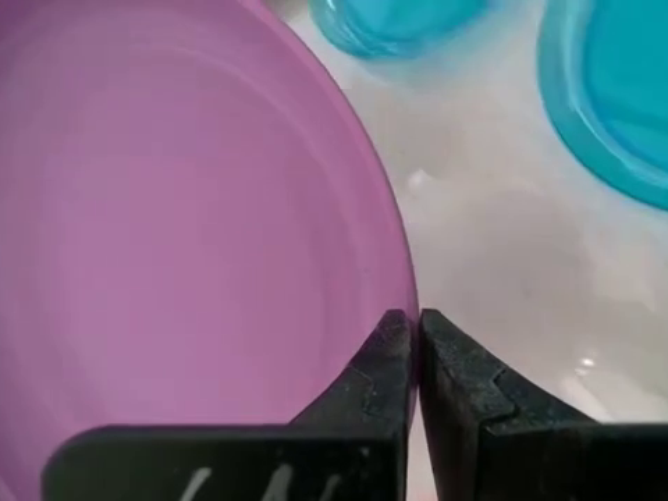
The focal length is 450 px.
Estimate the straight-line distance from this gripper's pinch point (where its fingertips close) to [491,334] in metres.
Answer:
0.126

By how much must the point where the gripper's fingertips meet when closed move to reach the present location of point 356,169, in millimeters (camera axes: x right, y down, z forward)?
(-15, -41, 7)

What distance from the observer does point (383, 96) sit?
27.0 centimetres

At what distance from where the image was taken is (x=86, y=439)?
3.7 centimetres

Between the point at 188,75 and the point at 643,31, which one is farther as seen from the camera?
the point at 643,31

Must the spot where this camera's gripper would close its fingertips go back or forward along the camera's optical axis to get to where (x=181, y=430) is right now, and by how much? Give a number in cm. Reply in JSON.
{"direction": "back", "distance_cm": 7.1}

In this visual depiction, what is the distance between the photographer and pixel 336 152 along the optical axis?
0.387 ft

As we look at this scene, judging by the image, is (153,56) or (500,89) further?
(500,89)

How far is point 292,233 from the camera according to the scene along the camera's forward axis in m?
0.132

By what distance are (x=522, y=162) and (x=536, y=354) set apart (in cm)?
9.3

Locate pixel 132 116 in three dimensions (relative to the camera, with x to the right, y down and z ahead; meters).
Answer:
(-0.061, -0.041, 0.144)

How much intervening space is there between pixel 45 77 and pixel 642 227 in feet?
0.746

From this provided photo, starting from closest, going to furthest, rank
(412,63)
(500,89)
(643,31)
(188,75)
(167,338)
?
(188,75) < (167,338) < (643,31) < (500,89) < (412,63)

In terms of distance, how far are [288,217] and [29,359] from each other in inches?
4.73

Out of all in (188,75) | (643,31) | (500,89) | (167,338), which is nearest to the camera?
(188,75)

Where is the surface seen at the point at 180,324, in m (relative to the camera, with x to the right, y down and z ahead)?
(-0.050, 0.025, 0.154)

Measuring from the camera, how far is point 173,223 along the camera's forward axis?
0.148 m

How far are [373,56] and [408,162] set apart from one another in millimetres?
72

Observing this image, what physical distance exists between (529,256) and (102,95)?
0.184 meters

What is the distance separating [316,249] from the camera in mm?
129

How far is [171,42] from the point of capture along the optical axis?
13.2 centimetres

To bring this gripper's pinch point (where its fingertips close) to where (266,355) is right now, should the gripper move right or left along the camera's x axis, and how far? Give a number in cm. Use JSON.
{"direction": "left", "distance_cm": 4.2}

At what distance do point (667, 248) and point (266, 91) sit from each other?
0.170 m

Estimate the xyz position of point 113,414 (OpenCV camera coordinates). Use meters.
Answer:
(-0.079, 0.059, 0.169)

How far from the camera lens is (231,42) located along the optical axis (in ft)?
0.405

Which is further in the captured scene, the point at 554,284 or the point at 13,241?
the point at 554,284

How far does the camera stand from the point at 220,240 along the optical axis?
0.142 m
